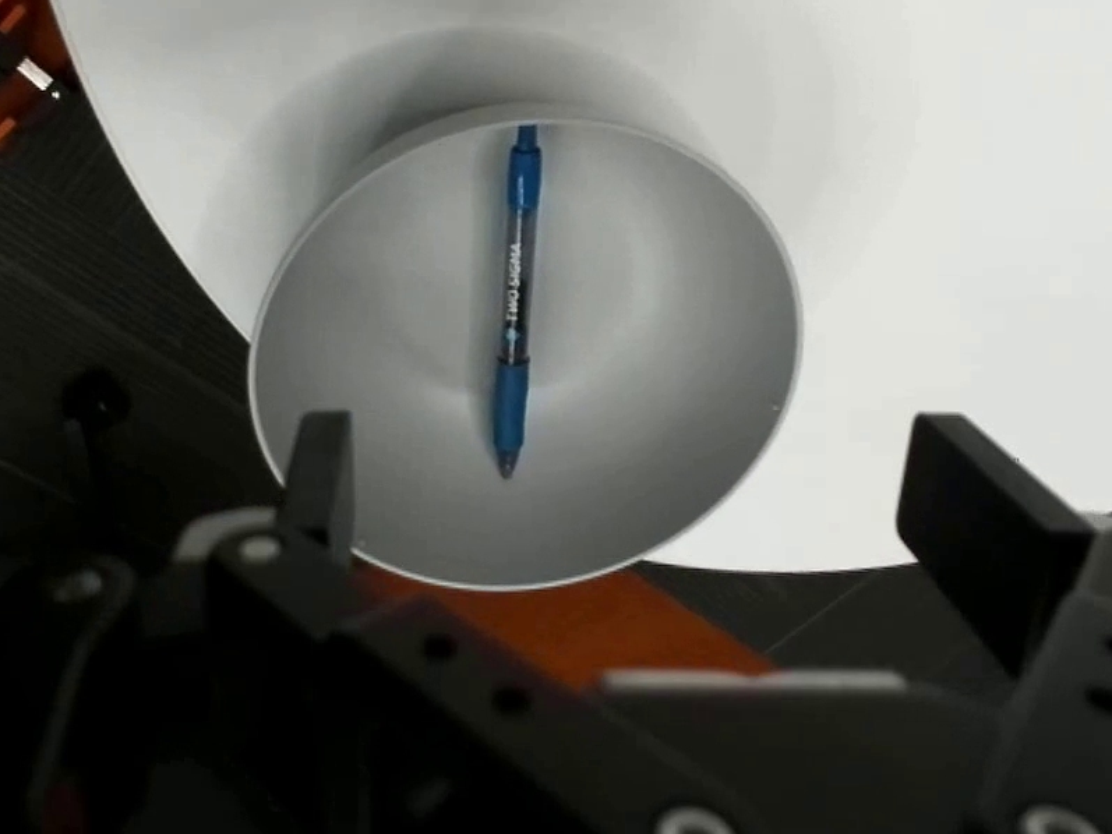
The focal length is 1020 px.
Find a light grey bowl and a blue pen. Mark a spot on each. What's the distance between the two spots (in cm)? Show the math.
Light grey bowl: pixel (669, 327), depth ≈ 37.1 cm
Blue pen: pixel (526, 155), depth ≈ 33.5 cm
Difference across the image ≈ 7.8 cm
Depth difference = 37.1 - 33.5 = 3.6 cm
Distance = √(difference across the image² + depth difference²) = √(7.8² + 3.6²) = 8.6 cm
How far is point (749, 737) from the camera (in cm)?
8.9
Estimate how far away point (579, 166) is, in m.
0.348
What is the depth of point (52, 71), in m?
1.006
